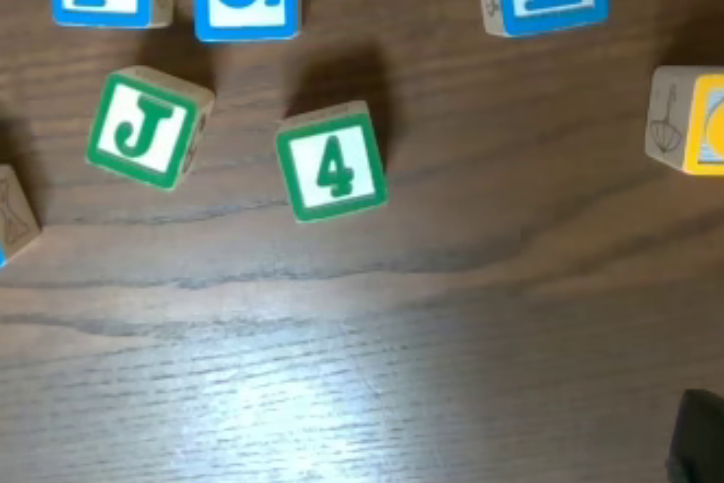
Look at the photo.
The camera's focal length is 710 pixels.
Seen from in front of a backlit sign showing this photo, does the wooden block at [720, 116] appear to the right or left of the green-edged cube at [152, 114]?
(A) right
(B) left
A
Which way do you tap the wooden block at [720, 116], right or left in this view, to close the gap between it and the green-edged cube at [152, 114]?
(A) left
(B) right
A
